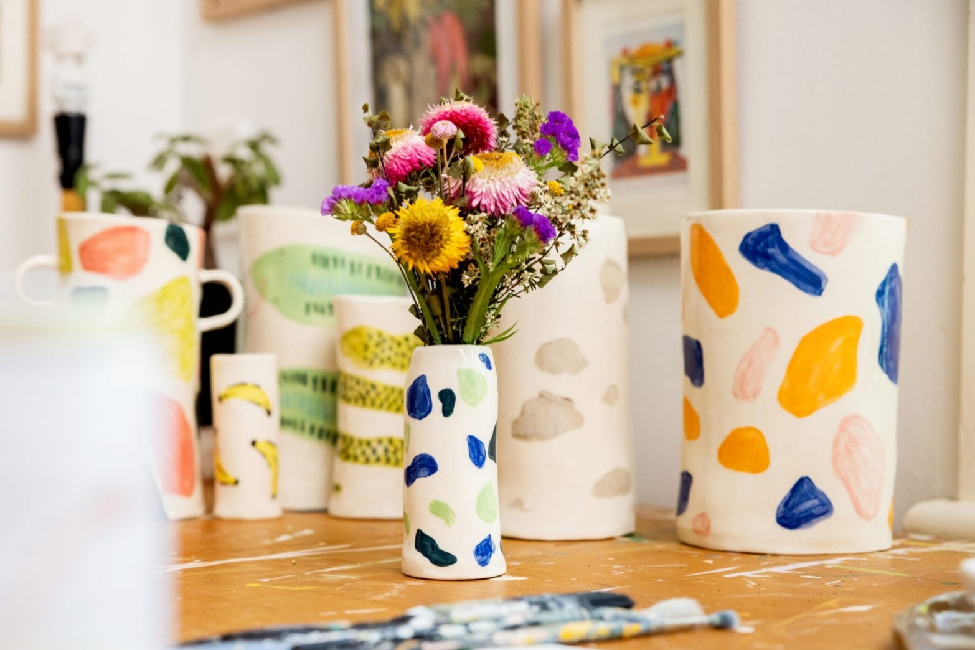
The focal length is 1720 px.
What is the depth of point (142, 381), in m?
0.559
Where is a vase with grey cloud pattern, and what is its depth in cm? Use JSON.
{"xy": [570, 401], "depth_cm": 106.4}
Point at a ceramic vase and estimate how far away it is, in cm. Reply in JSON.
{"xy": [789, 380], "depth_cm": 99.0}
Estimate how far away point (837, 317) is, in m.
0.986
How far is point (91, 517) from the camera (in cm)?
55.3
